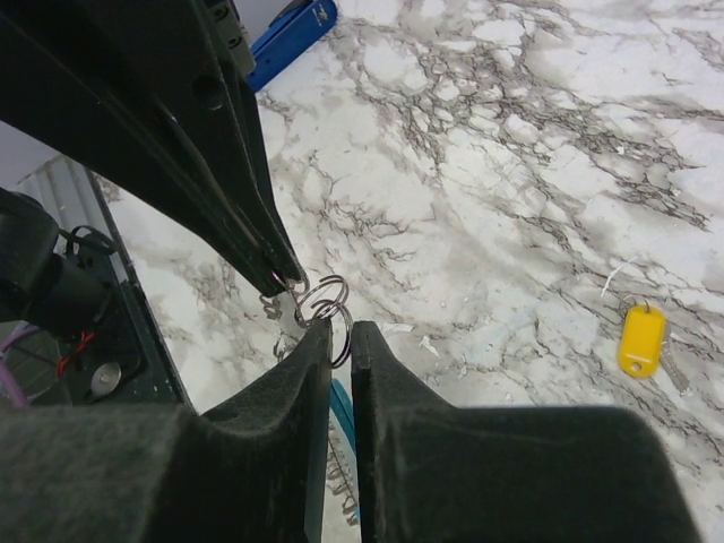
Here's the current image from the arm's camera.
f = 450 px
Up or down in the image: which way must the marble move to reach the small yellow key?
Down.
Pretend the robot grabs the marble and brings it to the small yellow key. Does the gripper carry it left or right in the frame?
Right.
